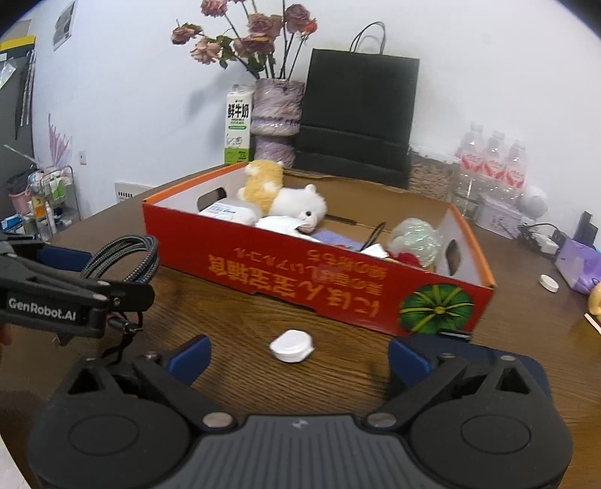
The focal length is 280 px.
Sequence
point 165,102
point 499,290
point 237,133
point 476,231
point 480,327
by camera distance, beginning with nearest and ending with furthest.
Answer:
point 480,327, point 499,290, point 476,231, point 237,133, point 165,102

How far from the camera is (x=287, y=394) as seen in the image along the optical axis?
0.569 feet

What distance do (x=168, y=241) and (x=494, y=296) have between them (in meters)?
0.383

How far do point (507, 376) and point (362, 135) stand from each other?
58.9cm

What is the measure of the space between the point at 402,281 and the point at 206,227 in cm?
16.4

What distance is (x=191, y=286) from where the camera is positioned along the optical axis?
25.7cm

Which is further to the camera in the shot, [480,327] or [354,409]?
[480,327]

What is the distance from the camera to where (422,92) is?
532mm

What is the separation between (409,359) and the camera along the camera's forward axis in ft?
0.354

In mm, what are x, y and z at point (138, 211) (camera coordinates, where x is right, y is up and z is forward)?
(-276, 102, 409)

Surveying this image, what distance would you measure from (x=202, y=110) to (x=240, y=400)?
3.012 ft

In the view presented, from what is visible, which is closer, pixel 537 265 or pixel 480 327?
pixel 480 327

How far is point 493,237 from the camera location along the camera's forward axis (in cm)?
48.0

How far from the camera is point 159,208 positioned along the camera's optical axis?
23.6cm

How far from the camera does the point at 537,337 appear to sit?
230 mm

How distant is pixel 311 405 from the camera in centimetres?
16.8

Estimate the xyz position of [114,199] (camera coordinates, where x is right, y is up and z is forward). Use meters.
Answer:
(-0.956, 0.368, 1.165)

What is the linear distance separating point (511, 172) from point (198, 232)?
2.233 ft

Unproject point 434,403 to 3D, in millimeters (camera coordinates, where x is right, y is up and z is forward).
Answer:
(37, -36, 65)

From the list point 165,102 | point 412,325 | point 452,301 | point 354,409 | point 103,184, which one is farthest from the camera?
point 103,184

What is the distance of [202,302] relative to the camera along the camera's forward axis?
24.2 cm

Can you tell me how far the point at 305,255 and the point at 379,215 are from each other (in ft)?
0.765

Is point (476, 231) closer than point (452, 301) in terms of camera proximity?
No
